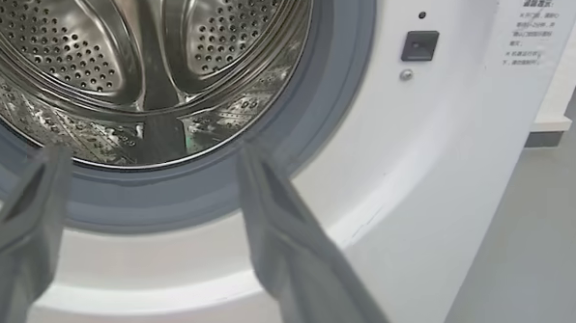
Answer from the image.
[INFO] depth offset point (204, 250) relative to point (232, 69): -335 millimetres.
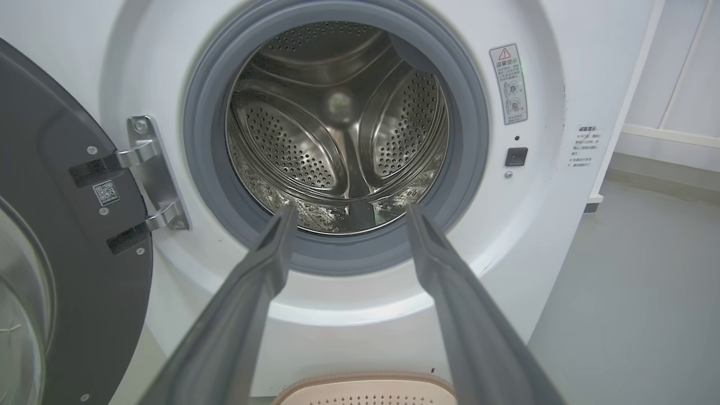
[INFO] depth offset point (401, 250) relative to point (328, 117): -374 millimetres.
